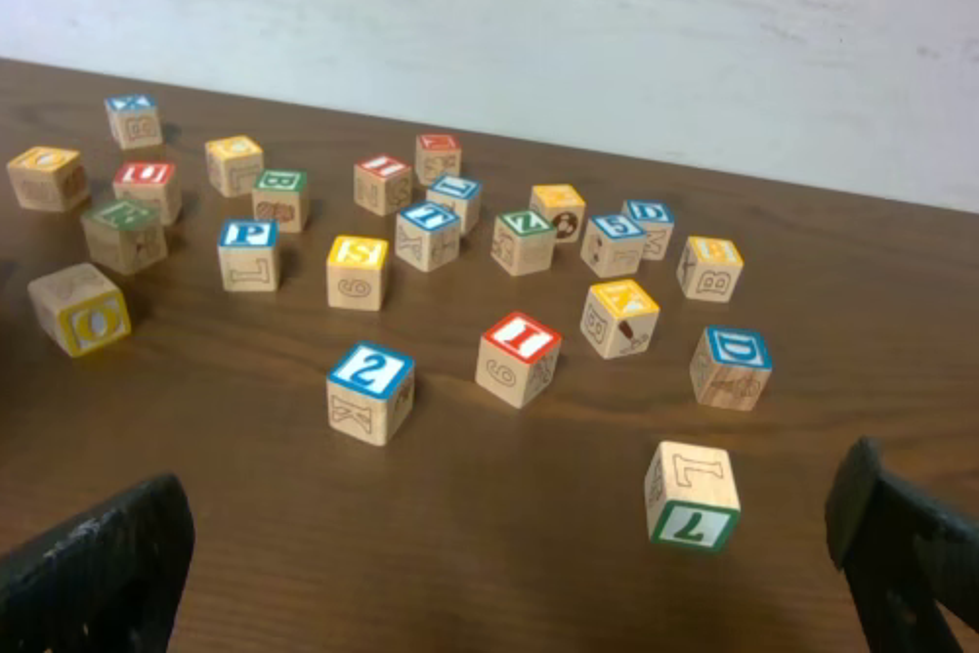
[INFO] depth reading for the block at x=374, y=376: 27.9 cm
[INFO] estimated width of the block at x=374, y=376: 3.9 cm
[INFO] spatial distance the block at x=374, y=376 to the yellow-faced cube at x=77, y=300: 14.7 cm
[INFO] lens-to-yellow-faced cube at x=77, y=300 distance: 29.4 cm
